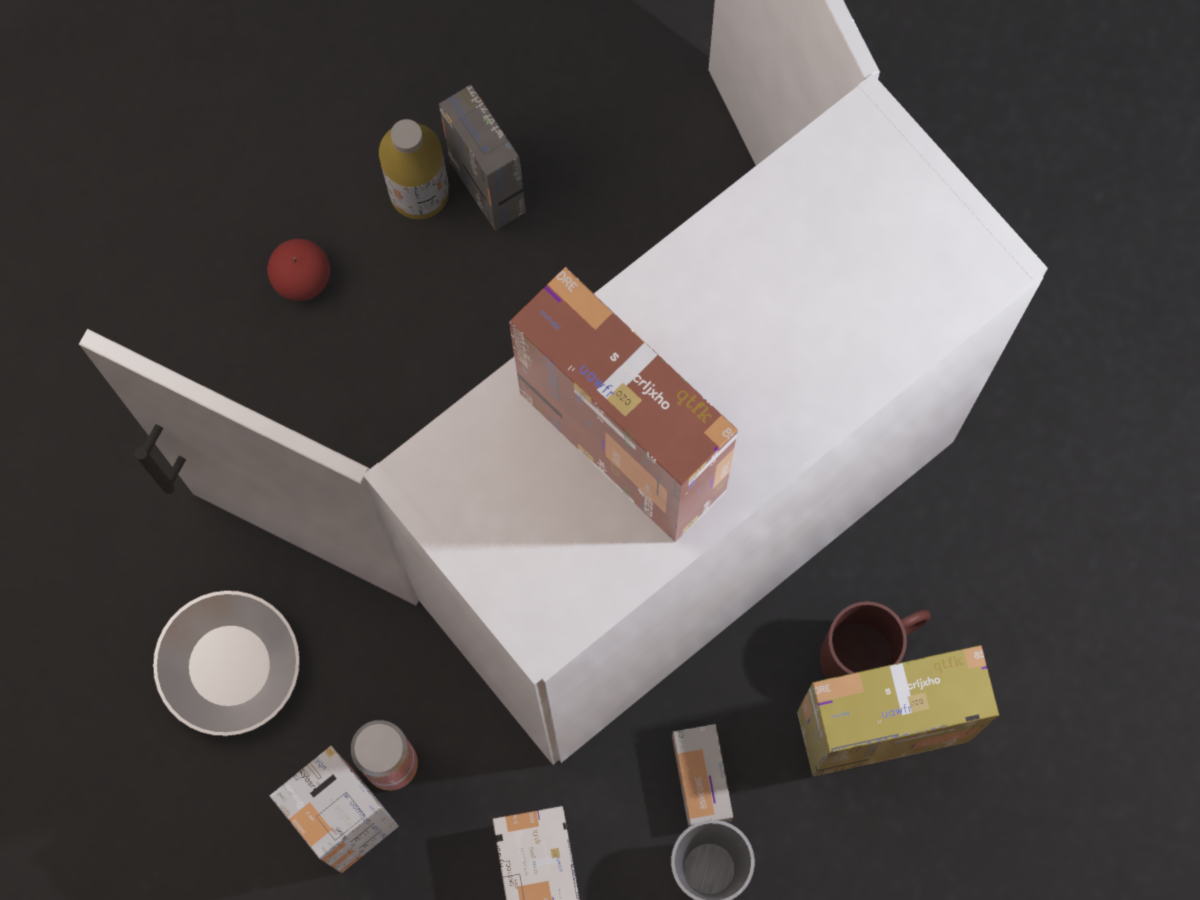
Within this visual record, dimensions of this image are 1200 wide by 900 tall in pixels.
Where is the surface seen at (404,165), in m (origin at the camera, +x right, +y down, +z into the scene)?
(-0.192, -0.280, 2.519)

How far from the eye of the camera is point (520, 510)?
2.000 m

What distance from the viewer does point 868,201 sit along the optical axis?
205.6 centimetres

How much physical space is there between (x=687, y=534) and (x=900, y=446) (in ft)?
1.255

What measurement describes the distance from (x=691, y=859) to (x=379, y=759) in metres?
0.332

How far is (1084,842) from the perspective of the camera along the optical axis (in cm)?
249.8

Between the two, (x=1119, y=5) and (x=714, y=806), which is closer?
(x=714, y=806)

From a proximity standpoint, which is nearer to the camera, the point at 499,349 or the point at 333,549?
the point at 333,549

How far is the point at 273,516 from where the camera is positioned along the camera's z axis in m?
2.444

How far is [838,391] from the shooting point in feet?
6.628

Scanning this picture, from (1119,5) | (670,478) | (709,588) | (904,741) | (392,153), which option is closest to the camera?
(670,478)

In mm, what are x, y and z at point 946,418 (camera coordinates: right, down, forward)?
(322, -29, 2381)

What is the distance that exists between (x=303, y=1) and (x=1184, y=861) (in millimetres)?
1261

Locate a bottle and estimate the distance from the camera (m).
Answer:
[414,169], 2.523 m

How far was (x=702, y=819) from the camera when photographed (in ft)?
8.060

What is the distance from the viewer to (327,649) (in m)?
2.547

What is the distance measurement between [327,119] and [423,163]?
0.198 meters

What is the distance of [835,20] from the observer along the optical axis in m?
2.092
